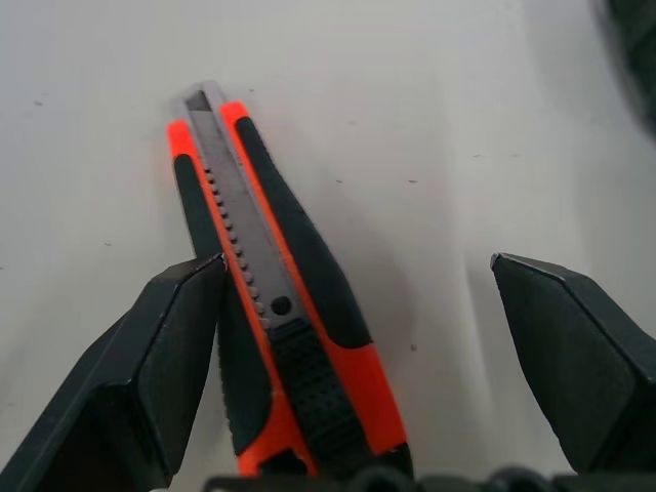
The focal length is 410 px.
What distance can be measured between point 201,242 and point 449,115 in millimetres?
96

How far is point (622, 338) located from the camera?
0.205 ft

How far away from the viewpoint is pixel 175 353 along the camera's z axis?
0.230 ft

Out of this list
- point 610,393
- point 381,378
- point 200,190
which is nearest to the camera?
point 610,393

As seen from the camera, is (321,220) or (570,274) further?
(321,220)

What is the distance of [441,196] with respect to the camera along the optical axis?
0.128 m

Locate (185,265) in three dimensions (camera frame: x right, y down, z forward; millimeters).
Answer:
(-31, 4, 88)

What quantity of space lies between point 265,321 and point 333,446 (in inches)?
1.23

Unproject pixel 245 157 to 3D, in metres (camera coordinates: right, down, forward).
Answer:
(-0.024, -0.026, 0.118)

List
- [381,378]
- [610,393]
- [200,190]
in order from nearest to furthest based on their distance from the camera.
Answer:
[610,393]
[381,378]
[200,190]

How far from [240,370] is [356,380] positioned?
0.028 meters

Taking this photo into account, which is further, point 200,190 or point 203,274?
point 200,190

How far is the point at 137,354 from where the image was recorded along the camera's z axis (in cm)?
6.1

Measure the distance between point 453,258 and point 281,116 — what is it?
0.075 m

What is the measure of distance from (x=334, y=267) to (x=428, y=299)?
1.16 inches

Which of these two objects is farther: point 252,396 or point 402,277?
point 402,277

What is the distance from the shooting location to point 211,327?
9.3 cm

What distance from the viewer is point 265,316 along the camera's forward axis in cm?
9.6

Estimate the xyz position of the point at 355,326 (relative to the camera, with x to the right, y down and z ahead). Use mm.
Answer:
(6, 18, 91)

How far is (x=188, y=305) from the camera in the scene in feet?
0.252

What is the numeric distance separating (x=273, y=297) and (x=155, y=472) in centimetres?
4.4

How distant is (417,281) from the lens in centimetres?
11.5

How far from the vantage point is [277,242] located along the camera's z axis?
107 mm
